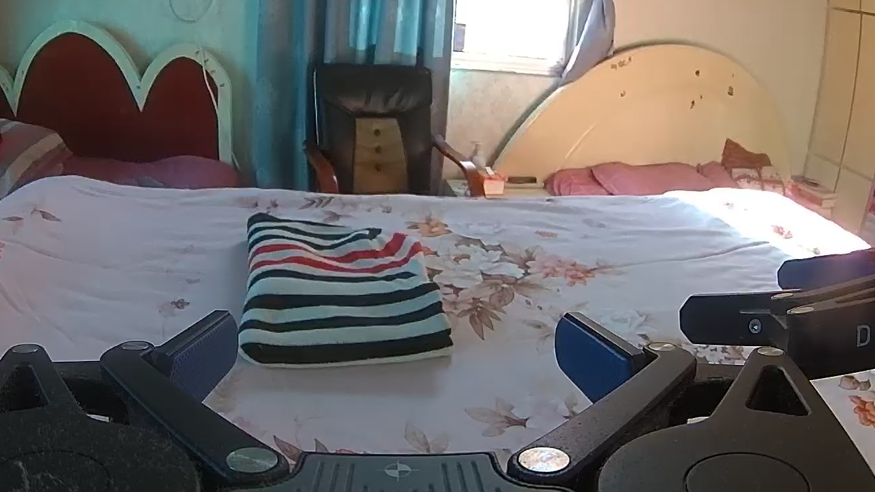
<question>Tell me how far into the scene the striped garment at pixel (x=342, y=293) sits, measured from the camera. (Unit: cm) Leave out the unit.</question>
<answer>54.9</answer>
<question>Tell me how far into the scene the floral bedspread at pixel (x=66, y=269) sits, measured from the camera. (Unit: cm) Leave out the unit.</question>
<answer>61.9</answer>
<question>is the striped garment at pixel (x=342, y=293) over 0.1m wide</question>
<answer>yes</answer>
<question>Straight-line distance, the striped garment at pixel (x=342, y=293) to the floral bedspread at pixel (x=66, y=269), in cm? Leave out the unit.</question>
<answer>44.1</answer>
